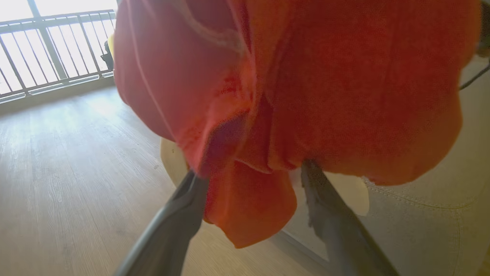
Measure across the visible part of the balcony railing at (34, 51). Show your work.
Real size ~ 80.8 cm
Edge pixels: (30, 18), (40, 89)
Size in pixels = sqrt((40 - 30)**2 + (89 - 18)**2) = 72 px
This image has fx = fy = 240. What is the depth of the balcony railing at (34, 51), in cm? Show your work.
Depth = focal length * real size / size in pixels = 240 * 80.8 / 72 = 269.3 cm
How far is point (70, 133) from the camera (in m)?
1.73
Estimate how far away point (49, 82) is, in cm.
284.3
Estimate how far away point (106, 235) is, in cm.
80.3
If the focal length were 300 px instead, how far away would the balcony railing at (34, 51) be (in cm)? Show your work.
Depth = focal length * real size / size in pixels = 300 * 80.8 / 72 = 336.7 cm
